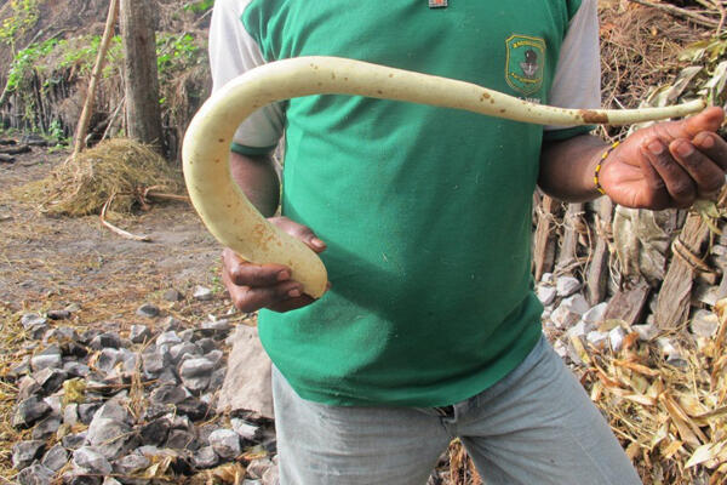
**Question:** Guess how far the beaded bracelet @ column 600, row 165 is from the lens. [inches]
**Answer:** 52.3

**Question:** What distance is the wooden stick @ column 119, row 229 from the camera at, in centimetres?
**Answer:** 349.8

